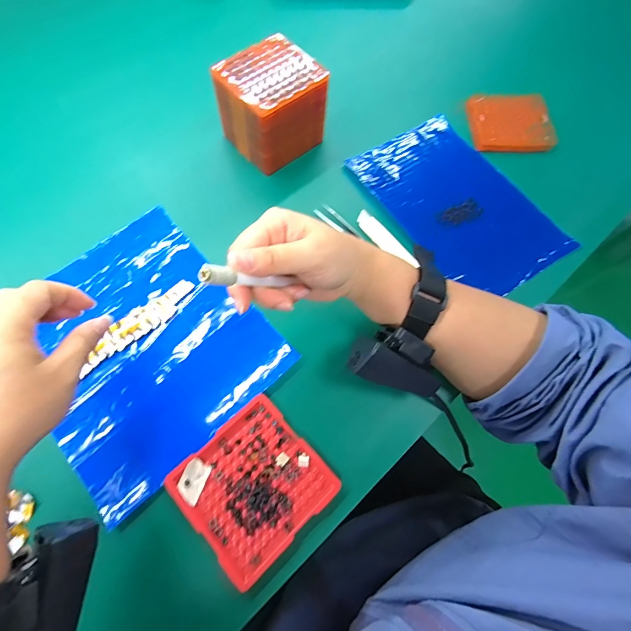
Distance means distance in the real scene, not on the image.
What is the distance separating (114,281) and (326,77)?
29.1cm

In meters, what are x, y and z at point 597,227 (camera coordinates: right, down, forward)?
(0.706, -0.220, 0.888)

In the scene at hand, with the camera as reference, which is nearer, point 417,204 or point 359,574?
point 359,574

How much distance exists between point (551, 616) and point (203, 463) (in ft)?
0.786

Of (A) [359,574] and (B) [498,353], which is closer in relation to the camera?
(B) [498,353]

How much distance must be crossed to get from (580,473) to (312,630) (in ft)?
0.831

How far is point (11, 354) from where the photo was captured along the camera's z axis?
0.191 meters

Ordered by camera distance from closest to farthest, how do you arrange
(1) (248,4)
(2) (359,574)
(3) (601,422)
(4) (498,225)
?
1. (3) (601,422)
2. (2) (359,574)
3. (4) (498,225)
4. (1) (248,4)

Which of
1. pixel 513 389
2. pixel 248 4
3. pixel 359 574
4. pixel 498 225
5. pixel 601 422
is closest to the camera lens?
pixel 601 422

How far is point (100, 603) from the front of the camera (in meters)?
0.243

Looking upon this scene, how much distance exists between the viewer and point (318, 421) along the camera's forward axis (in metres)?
0.306

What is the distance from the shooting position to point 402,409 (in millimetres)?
319

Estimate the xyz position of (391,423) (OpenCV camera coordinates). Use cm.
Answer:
(6.8, 9.6, 31.6)

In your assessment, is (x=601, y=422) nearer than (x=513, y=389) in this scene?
Yes

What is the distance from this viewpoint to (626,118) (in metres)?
0.528

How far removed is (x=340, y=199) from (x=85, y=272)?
0.278 m

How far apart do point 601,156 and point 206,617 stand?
2.987 feet

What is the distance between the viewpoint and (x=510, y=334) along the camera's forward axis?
0.274 metres

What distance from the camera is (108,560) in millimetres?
258

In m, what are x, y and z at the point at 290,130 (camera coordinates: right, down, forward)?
(-0.026, -0.191, 0.366)

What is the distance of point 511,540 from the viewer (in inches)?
10.53

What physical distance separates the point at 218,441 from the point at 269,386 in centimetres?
6.1

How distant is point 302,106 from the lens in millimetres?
354
